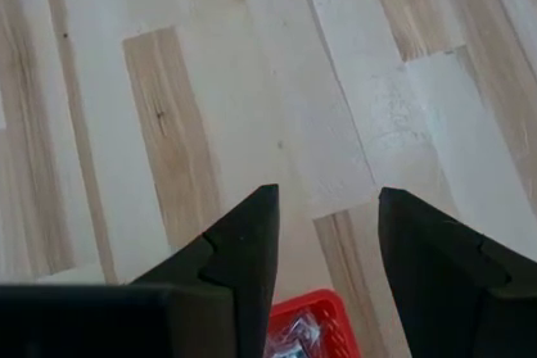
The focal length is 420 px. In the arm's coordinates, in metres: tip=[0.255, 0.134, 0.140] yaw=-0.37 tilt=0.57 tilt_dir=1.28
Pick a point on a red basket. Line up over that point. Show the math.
Red basket: pixel (321, 300)
Going straight down, the gripper lands at: (319, 211)
Offset right in the picture ≈ 0.000 m
Offset up in the picture ≈ -0.044 m
Picture right, in the arm's axes = (cos(yaw), sin(yaw)) = (cos(-0.37), sin(-0.37)) = (0.932, -0.362)
Picture up, in the arm's axes = (-sin(yaw), cos(yaw)) = (0.362, 0.932)
Move = offset right · picture right + offset up · picture up = 0.000 · (0.932, -0.362) + (-0.044) · (0.362, 0.932) = (-0.016, -0.041) m
New position = tip + move = (0.255, 0.134) + (-0.016, -0.041) = (0.239, 0.093) m
Distance to move = √((-0.016)² + (-0.041)²) = 0.044 m
Lined up before moving (within 0.02 m)? 0.044 ≥ 0.02, so no
